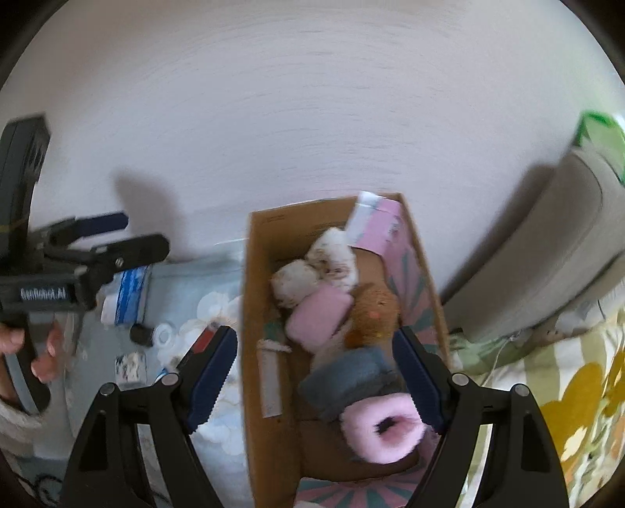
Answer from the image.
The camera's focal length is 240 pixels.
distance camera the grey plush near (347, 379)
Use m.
Approx. 0.189 m.
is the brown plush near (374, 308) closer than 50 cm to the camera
Yes.
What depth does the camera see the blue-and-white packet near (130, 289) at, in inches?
Approx. 13.1 in.
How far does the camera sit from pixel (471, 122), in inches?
Approx. 6.1 in.
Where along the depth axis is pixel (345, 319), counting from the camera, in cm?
Approx. 24.8 cm.
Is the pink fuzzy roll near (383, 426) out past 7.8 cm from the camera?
Yes.
